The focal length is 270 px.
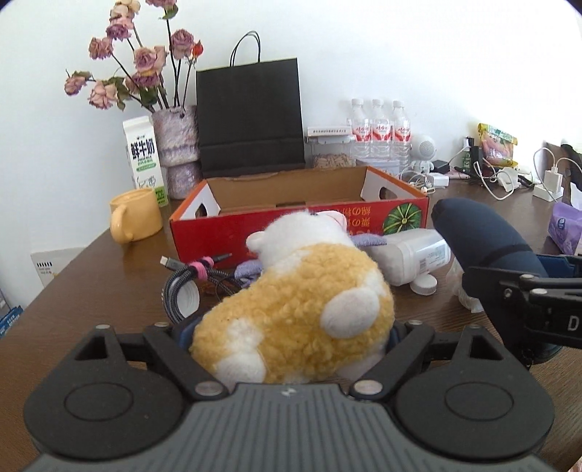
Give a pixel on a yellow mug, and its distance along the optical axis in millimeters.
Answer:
(135, 214), 422 millimeters

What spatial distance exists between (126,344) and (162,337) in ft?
0.050

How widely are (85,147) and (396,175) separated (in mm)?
970

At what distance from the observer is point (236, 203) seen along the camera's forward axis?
0.529 meters

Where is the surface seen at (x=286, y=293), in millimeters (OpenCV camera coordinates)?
(-1, 18, 95)

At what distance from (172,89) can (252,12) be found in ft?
1.054

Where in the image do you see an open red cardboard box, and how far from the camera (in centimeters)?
(229,232), 31.0 centimeters

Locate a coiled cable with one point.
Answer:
[189,280]

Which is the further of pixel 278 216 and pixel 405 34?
pixel 405 34

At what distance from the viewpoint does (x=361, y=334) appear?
9.5 cm

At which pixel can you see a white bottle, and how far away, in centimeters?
[411, 254], 24.3 centimeters

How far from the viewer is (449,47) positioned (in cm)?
59.9

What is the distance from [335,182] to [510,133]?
0.826 metres

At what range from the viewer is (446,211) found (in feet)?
0.578

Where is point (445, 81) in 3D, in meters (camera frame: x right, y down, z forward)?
(0.502, -0.521, 0.652)

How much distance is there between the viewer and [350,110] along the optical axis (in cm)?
68.9

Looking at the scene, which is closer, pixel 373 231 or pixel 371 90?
pixel 373 231

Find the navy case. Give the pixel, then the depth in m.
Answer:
(484, 236), 0.142 m

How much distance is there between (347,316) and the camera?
0.091m

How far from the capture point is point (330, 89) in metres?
0.671

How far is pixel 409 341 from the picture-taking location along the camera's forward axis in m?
0.081

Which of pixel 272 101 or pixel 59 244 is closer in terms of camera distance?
pixel 272 101
